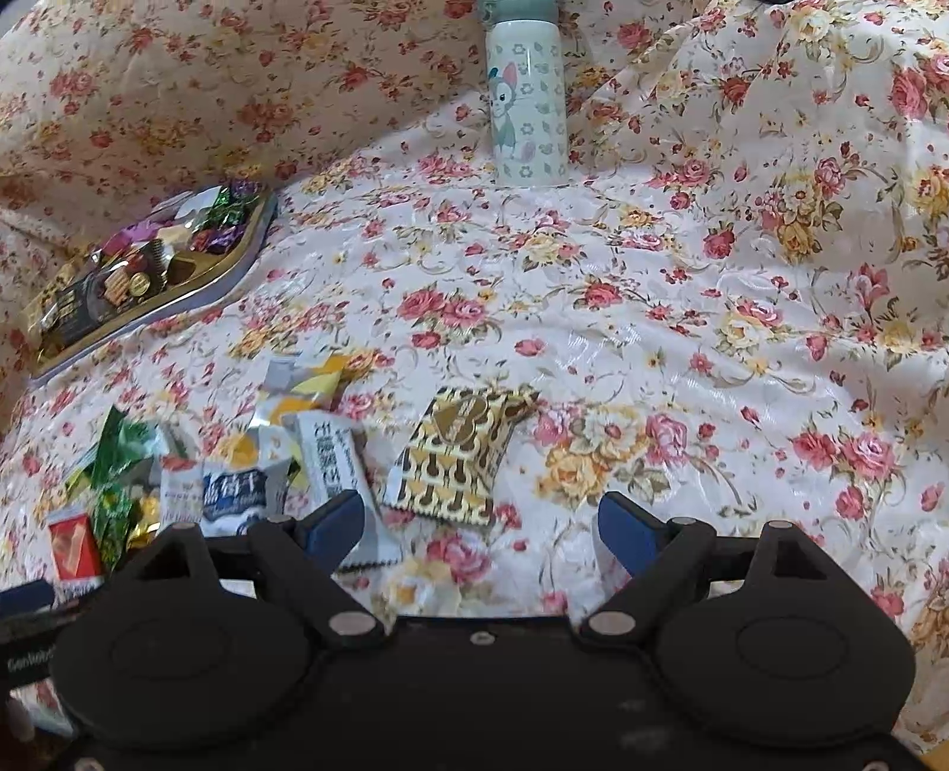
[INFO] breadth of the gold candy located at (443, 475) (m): 0.038
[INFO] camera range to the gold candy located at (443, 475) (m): 0.174
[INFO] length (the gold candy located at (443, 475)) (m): 0.058
